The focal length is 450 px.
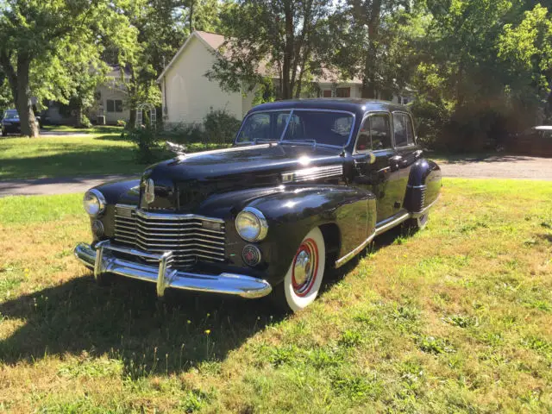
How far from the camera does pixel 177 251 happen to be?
3367 mm

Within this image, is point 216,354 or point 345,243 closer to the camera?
point 216,354

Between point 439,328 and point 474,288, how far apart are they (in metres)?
0.98

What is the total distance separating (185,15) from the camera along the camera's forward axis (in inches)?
1264

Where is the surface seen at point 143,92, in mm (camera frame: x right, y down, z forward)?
(-9552, -8245, 32344)

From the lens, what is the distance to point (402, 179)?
18.2ft

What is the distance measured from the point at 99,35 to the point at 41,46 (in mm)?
3885

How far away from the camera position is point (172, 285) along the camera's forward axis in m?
3.09

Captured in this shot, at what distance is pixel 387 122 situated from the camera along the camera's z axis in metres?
5.42

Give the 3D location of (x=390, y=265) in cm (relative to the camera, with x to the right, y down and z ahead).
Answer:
(124, 63, 486)

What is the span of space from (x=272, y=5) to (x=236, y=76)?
2828 mm

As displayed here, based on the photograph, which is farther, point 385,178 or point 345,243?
point 385,178

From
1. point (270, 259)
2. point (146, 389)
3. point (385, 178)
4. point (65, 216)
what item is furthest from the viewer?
point (65, 216)

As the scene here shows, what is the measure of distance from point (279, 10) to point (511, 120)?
13.0 m

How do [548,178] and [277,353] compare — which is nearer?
[277,353]

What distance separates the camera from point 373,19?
17.4 m

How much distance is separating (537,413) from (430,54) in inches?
782

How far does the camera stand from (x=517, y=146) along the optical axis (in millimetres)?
20688

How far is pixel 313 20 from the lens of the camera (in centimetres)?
1533

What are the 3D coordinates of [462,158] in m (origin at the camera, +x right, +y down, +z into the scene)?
(7.58, -1.98, 18.20)

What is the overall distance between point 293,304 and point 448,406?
1.37 metres

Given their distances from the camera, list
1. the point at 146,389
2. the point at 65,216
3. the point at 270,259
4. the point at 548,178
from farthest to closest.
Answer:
1. the point at 548,178
2. the point at 65,216
3. the point at 270,259
4. the point at 146,389

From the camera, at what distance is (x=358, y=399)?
2.61m
